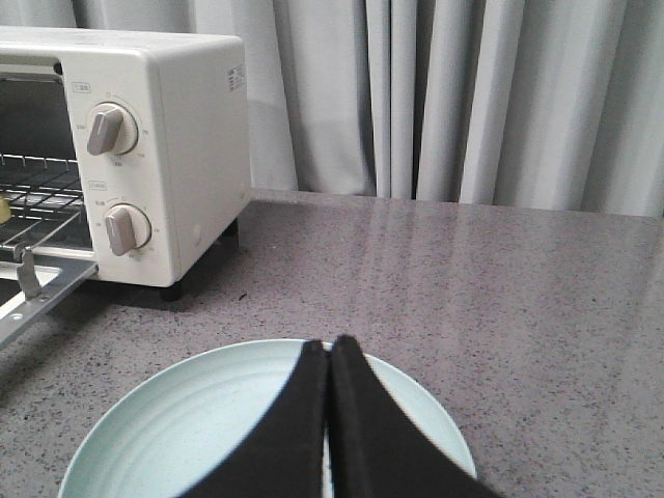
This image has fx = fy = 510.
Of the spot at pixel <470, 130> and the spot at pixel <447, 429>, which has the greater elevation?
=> It's the spot at pixel <470, 130>.
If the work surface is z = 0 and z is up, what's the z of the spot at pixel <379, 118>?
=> Its height is 102 mm.
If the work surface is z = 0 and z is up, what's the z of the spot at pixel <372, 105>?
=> It's 117 mm up.
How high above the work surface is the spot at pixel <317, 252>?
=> Its height is 0 mm.
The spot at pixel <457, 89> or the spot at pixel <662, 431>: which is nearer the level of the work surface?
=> The spot at pixel <662, 431> is lower.
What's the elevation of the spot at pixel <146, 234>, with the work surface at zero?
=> It's 73 mm up.
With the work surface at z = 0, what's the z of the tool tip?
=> The tips are 156 mm up.
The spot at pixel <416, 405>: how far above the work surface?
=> It's 19 mm up.
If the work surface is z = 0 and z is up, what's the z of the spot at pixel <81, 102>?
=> It's 167 mm up.
